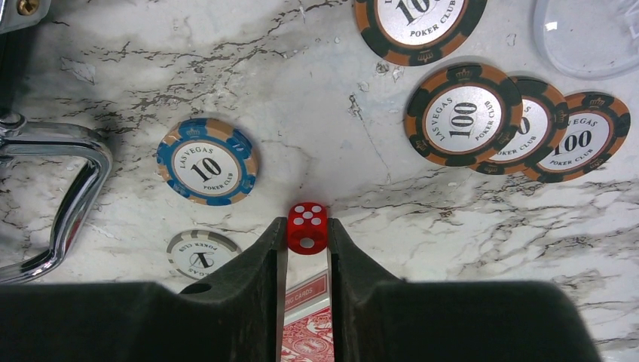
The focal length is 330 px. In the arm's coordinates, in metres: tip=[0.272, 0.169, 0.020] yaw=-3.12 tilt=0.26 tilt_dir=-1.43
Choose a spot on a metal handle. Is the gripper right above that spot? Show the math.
Metal handle: pixel (43, 139)
Where the gripper would land: (309, 224)
Error right in the image ≈ -0.084 m
Error up in the image ≈ 0.054 m
Image right, in the arm's axes = (cos(yaw), sin(yaw)) = (cos(-3.12), sin(-3.12)) = (-1.000, -0.022)
Image up, in the arm's axes = (-sin(yaw), cos(yaw)) = (0.022, -1.000)
Move = error right × image right + error up × image up = -0.084 × (-1.000, -0.022) + 0.054 × (0.022, -1.000) = (0.085, -0.052) m
Target = tip + move = (0.272, 0.169) + (0.085, -0.052) = (0.357, 0.117) m
Distance to move = √(0.085² + (-0.052)²) = 0.100 m
Lined up (within 0.02 m)? 0.100 ≥ 0.02, so no
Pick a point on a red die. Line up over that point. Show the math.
Red die: pixel (307, 228)
Where the gripper would land: (309, 224)
Error right in the image ≈ -0.001 m
Error up in the image ≈ 0.002 m
Image right, in the arm's axes = (cos(yaw), sin(yaw)) = (cos(-3.12), sin(-3.12)) = (-1.000, -0.022)
Image up, in the arm's axes = (-sin(yaw), cos(yaw)) = (0.022, -1.000)
Move = error right × image right + error up × image up = -0.001 × (-1.000, -0.022) + 0.002 × (0.022, -1.000) = (0.001, -0.002) m
Target = tip + move = (0.272, 0.169) + (0.001, -0.002) = (0.273, 0.167) m
Distance to move = √(0.001² + (-0.002)²) = 0.002 m
Lined up before moving (within 0.02 m)? 0.002 < 0.02, so yes
